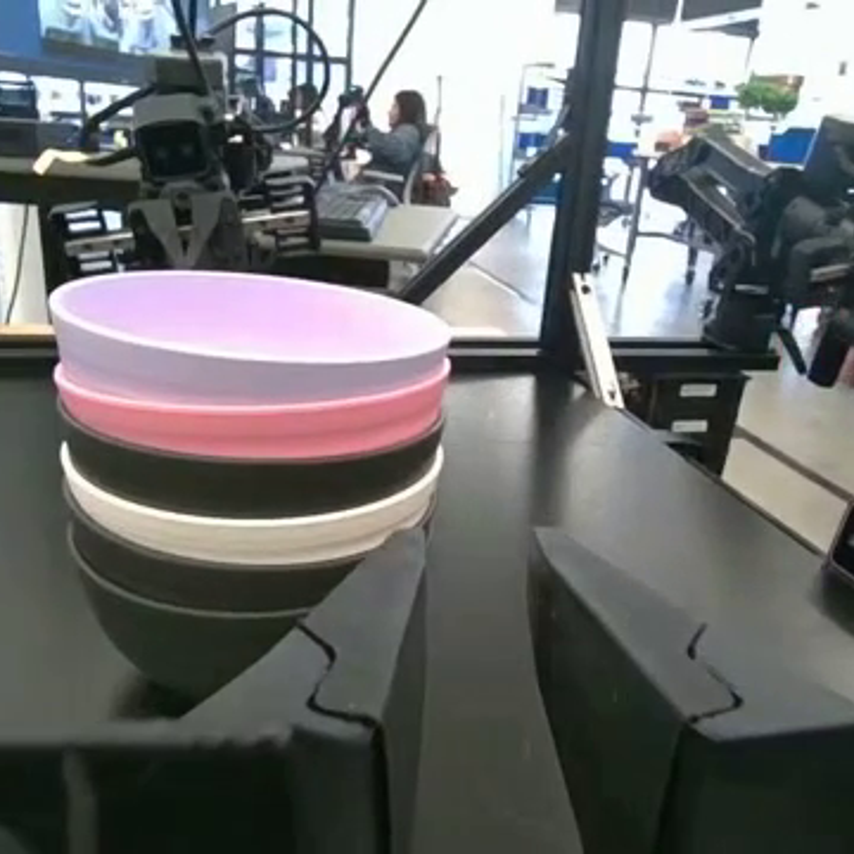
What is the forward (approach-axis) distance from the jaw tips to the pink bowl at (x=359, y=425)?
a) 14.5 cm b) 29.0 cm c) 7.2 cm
a
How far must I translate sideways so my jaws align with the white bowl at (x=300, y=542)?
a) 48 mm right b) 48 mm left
b
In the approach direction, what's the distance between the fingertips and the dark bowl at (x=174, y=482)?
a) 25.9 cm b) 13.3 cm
b
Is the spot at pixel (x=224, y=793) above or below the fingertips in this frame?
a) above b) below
b
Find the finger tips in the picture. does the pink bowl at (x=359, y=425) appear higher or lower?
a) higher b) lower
a
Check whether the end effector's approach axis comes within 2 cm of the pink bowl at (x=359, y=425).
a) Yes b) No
b
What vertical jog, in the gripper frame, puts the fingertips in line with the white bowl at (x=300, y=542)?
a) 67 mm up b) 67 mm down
b
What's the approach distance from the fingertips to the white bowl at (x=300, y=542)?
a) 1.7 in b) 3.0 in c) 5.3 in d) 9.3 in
c
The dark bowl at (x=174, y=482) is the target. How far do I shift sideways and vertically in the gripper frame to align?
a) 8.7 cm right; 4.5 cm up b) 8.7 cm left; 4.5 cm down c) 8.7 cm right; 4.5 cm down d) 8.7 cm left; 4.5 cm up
b
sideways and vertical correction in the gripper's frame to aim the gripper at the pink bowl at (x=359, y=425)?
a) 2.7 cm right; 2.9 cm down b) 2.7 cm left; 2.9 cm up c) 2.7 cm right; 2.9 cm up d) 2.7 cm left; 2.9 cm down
d
